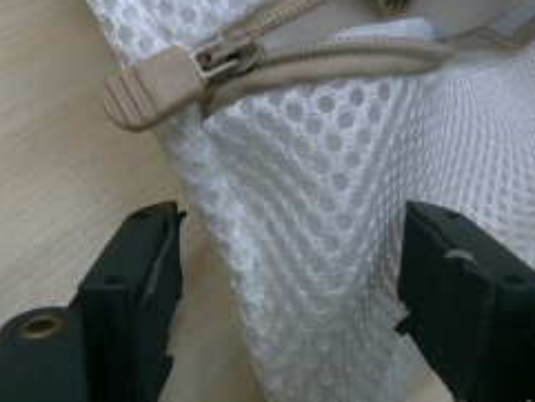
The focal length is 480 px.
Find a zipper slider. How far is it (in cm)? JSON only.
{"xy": [165, 83], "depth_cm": 8.6}
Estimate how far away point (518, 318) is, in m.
0.07
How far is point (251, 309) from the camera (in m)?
0.09
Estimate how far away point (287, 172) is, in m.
0.09
